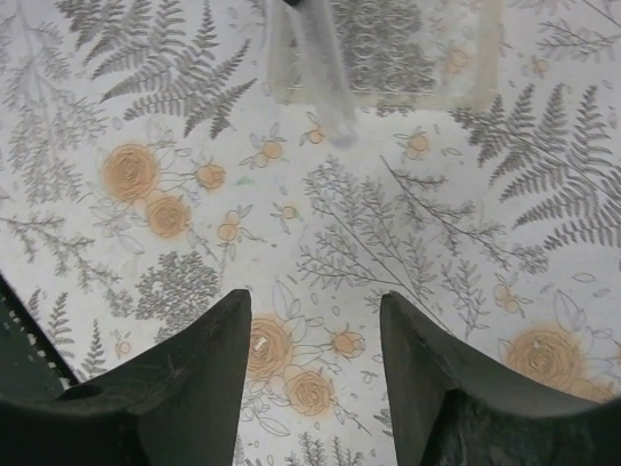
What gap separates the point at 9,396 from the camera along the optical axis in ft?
1.084

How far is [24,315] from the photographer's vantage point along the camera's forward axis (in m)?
0.337

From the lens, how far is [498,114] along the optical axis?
0.309m

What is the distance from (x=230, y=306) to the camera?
12.7 cm

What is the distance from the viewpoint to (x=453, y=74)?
31.4cm

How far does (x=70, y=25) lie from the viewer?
0.352 metres

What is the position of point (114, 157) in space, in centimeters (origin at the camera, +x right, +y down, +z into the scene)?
(-13.3, -5.2, 33.8)

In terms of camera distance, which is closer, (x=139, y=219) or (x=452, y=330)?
(x=452, y=330)

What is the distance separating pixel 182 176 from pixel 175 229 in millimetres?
35

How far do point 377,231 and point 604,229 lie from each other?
0.449 feet

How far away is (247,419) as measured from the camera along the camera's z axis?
31.1 cm

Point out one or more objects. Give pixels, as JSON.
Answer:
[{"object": "clear square container", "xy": [422, 40]}, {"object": "tube", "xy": [328, 69]}]

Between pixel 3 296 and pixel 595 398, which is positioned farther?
pixel 3 296

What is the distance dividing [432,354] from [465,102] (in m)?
0.256

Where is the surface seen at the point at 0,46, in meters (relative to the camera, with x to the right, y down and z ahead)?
(-0.223, -0.135, 0.357)

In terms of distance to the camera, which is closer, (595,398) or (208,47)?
(595,398)

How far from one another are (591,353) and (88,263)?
0.325m

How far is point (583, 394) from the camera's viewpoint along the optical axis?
0.943ft
